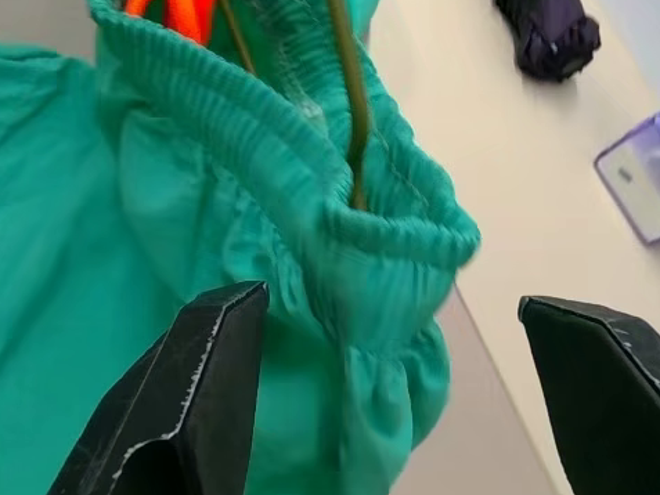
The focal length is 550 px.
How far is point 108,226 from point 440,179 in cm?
18.2

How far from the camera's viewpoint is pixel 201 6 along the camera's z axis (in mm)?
163

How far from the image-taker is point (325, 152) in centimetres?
11.6

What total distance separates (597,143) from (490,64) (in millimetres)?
127

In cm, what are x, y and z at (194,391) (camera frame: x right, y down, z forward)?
(-1.6, 1.7, 6.5)

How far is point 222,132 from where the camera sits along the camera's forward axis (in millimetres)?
133

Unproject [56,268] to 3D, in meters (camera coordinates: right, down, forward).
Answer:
(-0.115, 0.009, 0.236)

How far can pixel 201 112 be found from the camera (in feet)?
0.449

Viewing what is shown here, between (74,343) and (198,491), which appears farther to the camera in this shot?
(74,343)

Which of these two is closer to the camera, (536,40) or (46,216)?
(46,216)

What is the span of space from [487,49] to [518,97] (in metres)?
0.050

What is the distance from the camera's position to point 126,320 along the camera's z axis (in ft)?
0.786

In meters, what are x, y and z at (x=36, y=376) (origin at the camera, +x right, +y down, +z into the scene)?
(-0.115, 0.051, 0.218)

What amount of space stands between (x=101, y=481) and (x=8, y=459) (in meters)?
0.183

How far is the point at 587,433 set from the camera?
3.08 inches

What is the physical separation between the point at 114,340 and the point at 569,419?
0.198 meters

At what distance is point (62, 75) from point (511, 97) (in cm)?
34.2

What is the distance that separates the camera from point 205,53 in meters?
0.133

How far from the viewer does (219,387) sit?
0.070 m

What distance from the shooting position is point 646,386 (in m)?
0.064

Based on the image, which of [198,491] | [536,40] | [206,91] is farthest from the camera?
[536,40]

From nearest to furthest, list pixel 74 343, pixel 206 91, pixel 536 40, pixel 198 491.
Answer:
pixel 198 491 < pixel 206 91 < pixel 74 343 < pixel 536 40

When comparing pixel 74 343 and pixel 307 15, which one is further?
pixel 74 343
